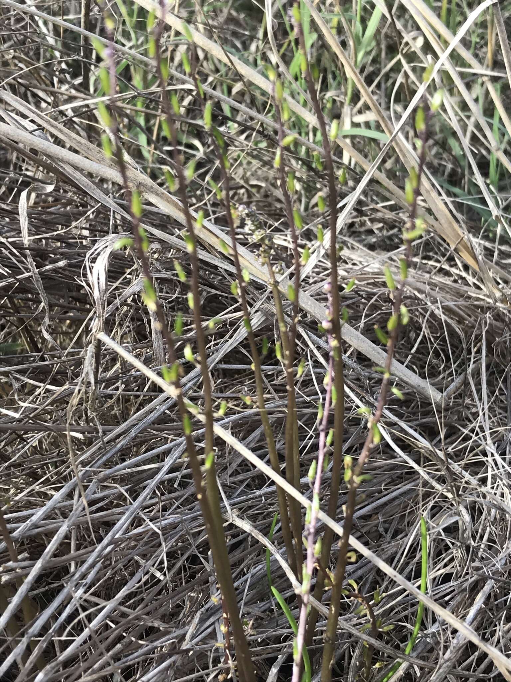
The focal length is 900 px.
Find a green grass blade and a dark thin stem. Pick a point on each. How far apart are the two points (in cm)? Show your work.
Green grass blade: at (268, 551), depth ≈ 66.3 cm
Dark thin stem: at (251, 343), depth ≈ 56.8 cm
Offset in the image plane ≈ 15.4 cm
Depth offset = 66.3 − 56.8 = 9.5 cm
Total distance = √(offset in the image plane² + depth offset²) = √(15.4² + 9.5²) = 18.1 cm
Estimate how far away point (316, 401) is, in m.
0.826
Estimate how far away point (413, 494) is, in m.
0.777
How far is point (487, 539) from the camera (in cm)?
73.2
